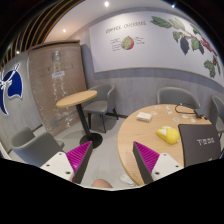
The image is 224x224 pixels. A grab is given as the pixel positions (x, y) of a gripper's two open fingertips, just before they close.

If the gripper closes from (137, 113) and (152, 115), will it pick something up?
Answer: No

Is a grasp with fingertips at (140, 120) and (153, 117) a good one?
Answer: No

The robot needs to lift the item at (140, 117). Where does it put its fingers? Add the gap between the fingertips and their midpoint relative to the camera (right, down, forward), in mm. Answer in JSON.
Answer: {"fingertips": [[135, 119], [152, 117]], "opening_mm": 87, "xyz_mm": [153, 32, 400]}

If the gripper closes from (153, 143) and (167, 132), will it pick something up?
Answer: No

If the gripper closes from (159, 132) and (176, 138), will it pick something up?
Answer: No

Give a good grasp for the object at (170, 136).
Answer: [[163, 143], [180, 136]]

